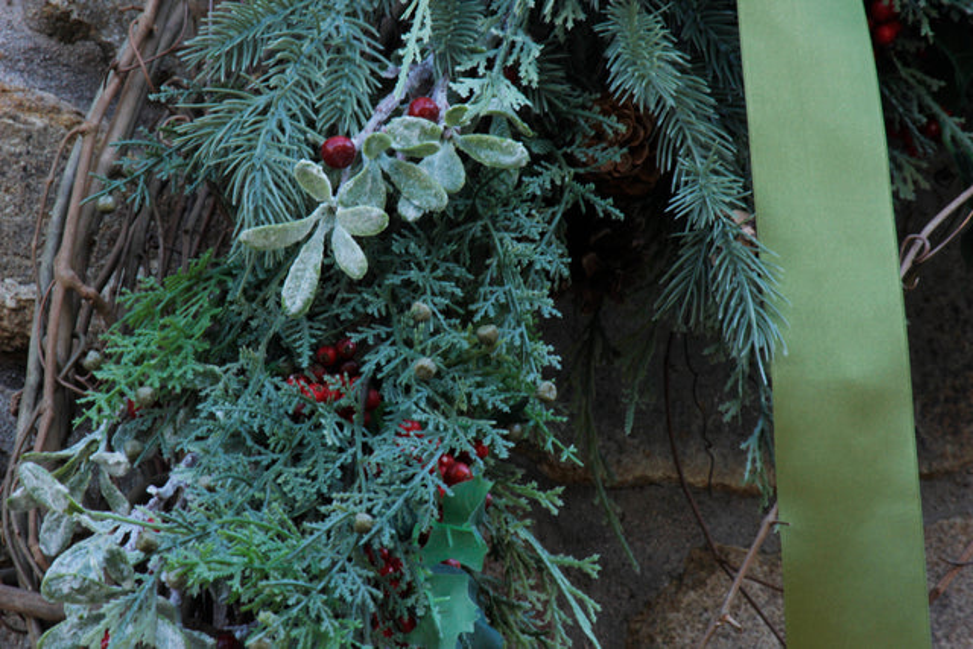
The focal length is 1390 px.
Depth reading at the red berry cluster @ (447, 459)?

61.6cm

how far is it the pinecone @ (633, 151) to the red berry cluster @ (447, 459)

19.3cm

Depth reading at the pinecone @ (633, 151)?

70.2cm

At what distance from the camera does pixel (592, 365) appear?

80.9cm

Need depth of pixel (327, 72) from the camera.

66.8cm

